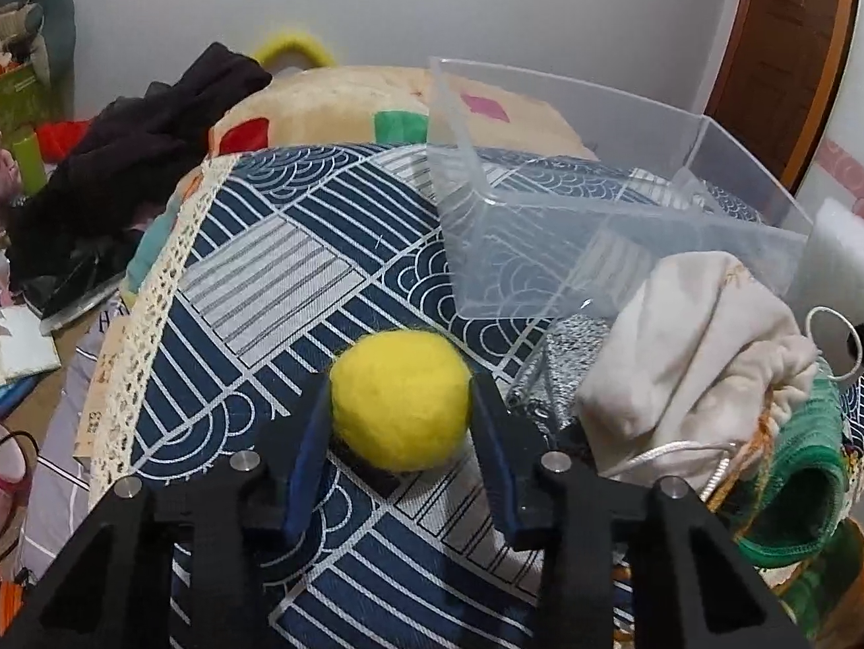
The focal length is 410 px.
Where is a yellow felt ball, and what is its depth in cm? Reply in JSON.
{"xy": [400, 403], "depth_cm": 11.0}
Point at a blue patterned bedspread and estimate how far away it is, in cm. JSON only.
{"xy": [283, 279], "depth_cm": 18.8}
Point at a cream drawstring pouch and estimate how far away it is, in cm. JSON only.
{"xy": [699, 358], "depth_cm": 9.9}
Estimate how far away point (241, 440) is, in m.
0.131
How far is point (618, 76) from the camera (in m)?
1.559
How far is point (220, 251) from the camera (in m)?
0.197
